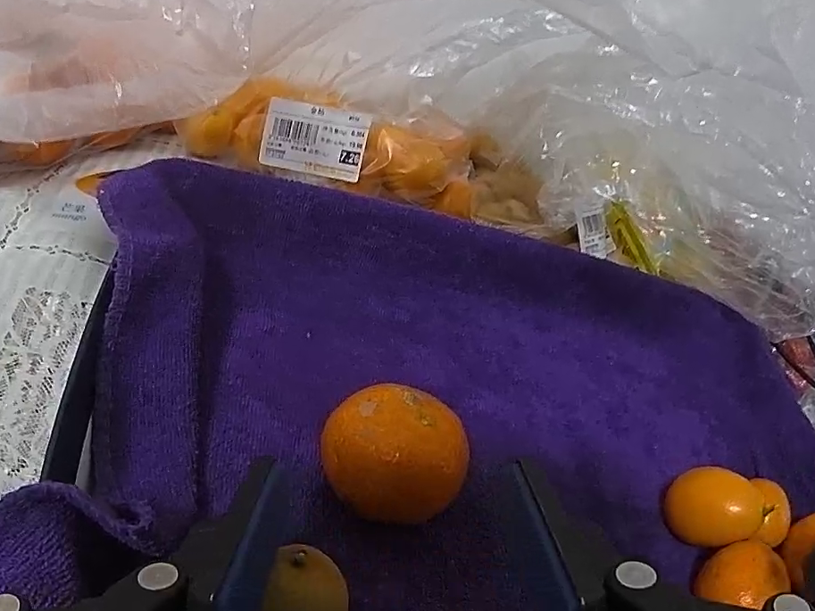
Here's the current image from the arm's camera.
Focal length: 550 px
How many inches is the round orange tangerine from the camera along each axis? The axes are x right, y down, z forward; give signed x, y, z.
(0.0, 1.3, 5.6)

